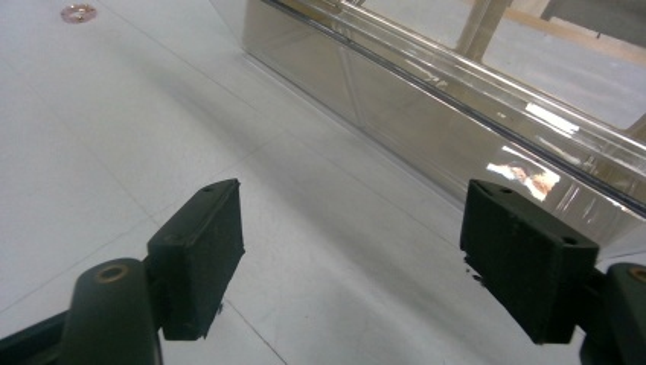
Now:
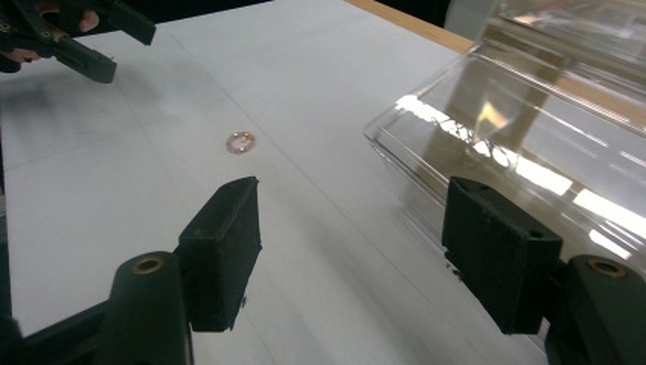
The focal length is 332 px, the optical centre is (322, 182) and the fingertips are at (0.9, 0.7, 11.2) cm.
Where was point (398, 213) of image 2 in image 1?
[240, 58]
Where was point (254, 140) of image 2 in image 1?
[94, 11]
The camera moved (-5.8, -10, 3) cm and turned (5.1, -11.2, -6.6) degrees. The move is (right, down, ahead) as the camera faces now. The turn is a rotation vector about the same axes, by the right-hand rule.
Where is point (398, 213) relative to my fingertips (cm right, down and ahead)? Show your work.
In image 1: (240, 58)
Lens distortion: small
Without the rotation = (240, 58) rotated by (-5.1, 11.2, 6.6) degrees = (320, 89)
Disparity in y = 89 - 213 = -124 px
Pixels from centre = 89 - 182 = -93 px
Depth = (focal length * move down - pixels from centre * move ahead) / disparity = (332 * (-10) - (-93) * 3) / (-124) = (-3320 - (-279)) / (-124) = -3041 / (-124) = 24.5 cm
Right of the camera = (x - centre x) * depth / focal length = (398 - 322) * 24.5 / 332 = 5.6 cm
Down from the camera = (y - centre y) * depth / focal length = (213 - 182) * 24.5 / 332 = 2.3 cm
Offset = (right, down, depth) - fingertips = (5.6, 2.3, 24.5) - (0.9, 0.7, 11.2) = (4.7, 1.6, 13.3) cm
Between the fingers? no
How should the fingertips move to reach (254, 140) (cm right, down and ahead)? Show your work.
In image 1: (94, 11)
Lens distortion: small
Without the rotation = (94, 11) rotated by (-5.1, 11.2, 6.6) degrees = (202, 43)
Disparity in y = 43 - 140 = -97 px
Pixels from centre = 43 - 182 = -139 px
Depth = (focal length * move down - pixels from centre * move ahead) / disparity = (332 * (-10) - (-139) * 3) / (-97) = (-3320 - (-417)) / (-97) = -2903 / (-97) = 29.9 cm
Right of the camera = (x - centre x) * depth / focal length = (254 - 322) * 29.9 / 332 = -6.1 cm
Down from the camera = (y - centre y) * depth / focal length = (140 - 182) * 29.9 / 332 = -3.8 cm
Offset = (right, down, depth) - fingertips = (-6.1, -3.8, 29.9) - (0.9, 0.7, 11.2) = (-7.0, -4.5, 18.7) cm
Between the fingers? no
